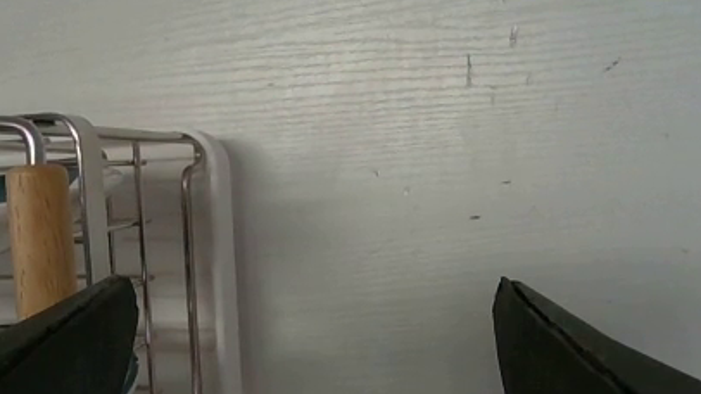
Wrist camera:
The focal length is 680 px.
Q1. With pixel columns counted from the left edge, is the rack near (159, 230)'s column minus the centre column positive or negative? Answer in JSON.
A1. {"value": "negative"}

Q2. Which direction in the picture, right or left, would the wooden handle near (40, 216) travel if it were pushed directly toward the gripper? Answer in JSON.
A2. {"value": "right"}

